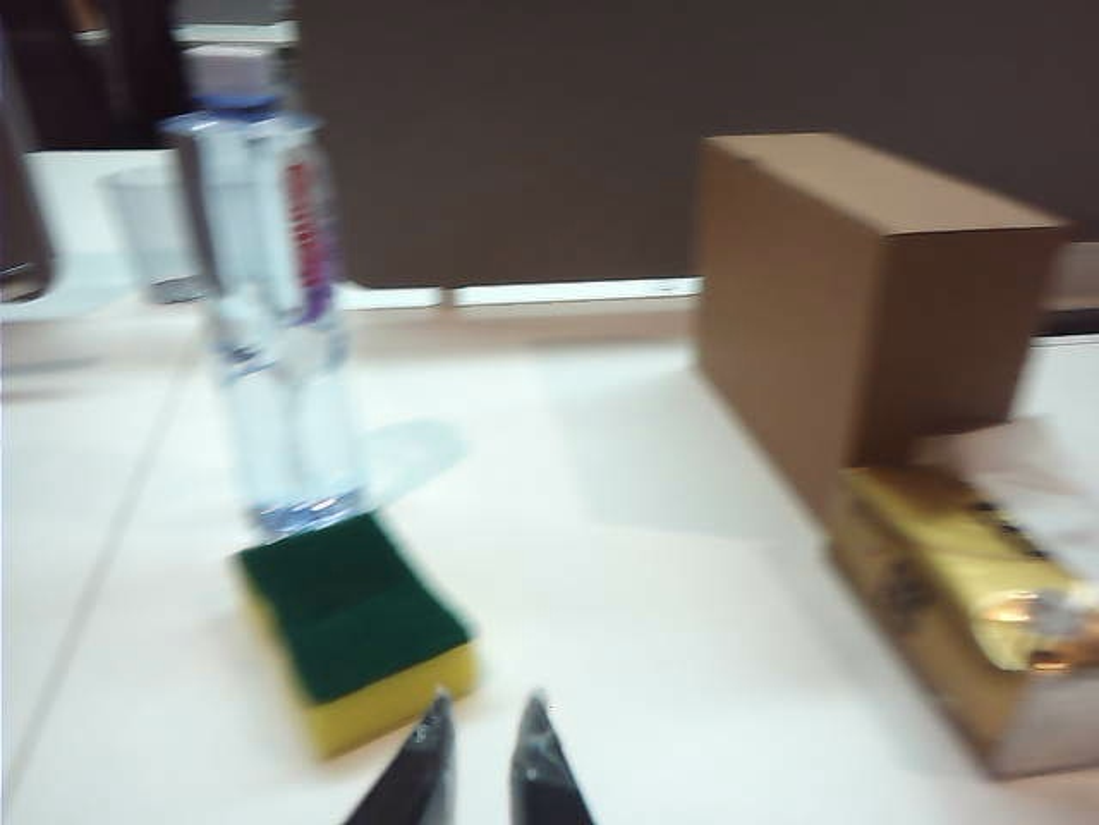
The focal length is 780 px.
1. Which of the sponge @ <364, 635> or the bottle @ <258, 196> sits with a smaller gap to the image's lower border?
The sponge.
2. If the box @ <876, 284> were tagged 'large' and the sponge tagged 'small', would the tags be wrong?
No.
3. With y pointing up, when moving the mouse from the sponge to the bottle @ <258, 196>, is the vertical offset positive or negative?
Positive.
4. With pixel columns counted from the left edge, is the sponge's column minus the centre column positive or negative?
Negative.
